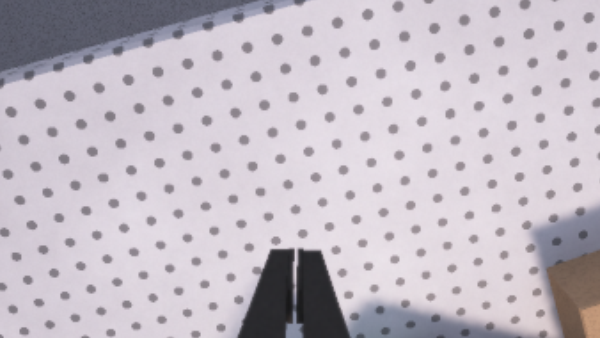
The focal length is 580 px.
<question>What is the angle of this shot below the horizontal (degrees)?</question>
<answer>67</answer>
